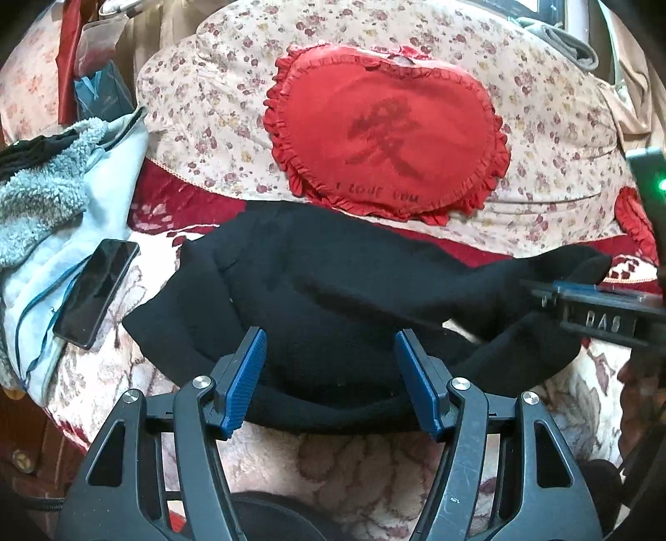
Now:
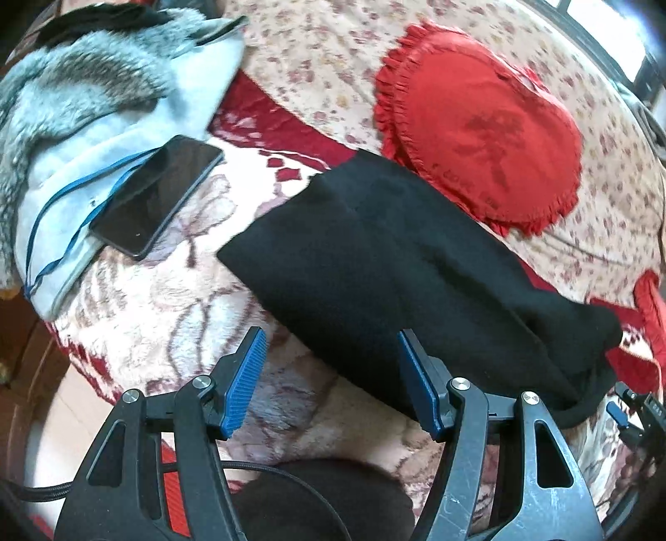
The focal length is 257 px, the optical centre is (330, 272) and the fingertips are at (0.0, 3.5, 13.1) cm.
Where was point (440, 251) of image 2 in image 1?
[318, 274]
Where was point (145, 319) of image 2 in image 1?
[97, 392]
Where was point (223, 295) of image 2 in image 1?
[138, 364]
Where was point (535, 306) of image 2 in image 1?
[466, 291]
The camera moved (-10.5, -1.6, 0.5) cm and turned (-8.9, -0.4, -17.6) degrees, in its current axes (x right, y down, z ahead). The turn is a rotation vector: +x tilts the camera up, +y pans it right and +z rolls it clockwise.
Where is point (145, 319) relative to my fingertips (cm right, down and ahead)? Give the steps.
Same point in image 1: (97, 392)
Lens distortion: too large to triangulate
Estimated depth ≈ 15.4 cm
Right of the camera ≈ -13.9 cm
Down from the camera ≈ 3.5 cm
Offset = (right, down, depth) - fingertips = (-13.9, 3.5, 15.4) - (0.0, 3.5, 13.1) = (-13.9, 0.0, 2.3) cm
Between the fingers? no
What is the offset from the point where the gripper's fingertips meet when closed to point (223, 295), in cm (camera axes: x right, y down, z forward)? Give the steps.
Same point in image 1: (138, 364)
Lens distortion: too large to triangulate
Estimated depth ≈ 17.1 cm
Right of the camera ≈ -7.6 cm
Down from the camera ≈ 1.6 cm
Offset = (right, down, depth) - fingertips = (-7.6, 1.6, 17.1) - (0.0, 3.5, 13.1) = (-7.6, -1.9, 4.0) cm
Between the fingers? no
